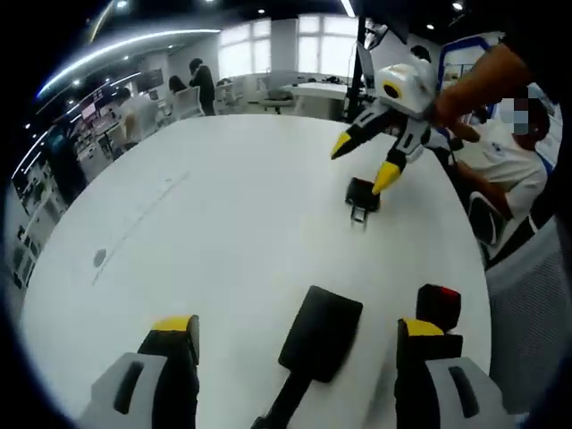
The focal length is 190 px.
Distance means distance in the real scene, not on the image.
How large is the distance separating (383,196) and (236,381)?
33.9cm

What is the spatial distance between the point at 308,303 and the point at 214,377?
0.392ft

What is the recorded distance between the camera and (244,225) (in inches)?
10.00

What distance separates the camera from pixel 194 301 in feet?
0.583

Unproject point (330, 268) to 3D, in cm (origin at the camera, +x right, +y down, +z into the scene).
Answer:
(4.0, 4.5, 21.1)

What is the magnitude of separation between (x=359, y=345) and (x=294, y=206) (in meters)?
0.205

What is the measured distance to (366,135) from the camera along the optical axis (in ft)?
0.815

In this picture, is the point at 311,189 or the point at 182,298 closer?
the point at 182,298

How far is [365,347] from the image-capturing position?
0.149 m

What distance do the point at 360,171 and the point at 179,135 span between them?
2.214ft

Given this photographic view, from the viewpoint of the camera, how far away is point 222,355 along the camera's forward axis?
0.467 feet

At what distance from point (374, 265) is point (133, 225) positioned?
39.6 cm

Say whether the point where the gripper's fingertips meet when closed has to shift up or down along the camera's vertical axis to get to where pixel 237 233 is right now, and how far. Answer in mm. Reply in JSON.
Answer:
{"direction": "up", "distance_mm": 53}

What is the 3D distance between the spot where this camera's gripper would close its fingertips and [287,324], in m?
0.063

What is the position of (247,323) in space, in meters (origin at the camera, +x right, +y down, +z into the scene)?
(-0.047, 0.094, 0.167)

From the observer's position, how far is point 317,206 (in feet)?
0.921

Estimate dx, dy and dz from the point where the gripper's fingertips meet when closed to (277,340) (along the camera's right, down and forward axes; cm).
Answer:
(-2.0, 4.6, 4.1)

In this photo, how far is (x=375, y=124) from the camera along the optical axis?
237 mm

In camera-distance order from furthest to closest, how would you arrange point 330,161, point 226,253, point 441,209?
point 330,161 → point 441,209 → point 226,253

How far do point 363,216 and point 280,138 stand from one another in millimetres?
339

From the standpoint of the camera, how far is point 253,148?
0.426 m

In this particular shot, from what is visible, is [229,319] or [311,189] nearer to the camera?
[229,319]

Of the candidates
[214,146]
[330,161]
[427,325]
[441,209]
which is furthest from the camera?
[214,146]

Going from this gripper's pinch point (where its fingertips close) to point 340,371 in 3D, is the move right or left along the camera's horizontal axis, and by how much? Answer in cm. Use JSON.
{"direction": "right", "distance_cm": 3.8}

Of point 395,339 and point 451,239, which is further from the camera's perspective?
point 451,239

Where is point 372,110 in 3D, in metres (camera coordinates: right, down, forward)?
(0.121, -0.186, 0.237)

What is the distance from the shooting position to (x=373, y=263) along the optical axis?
0.215m
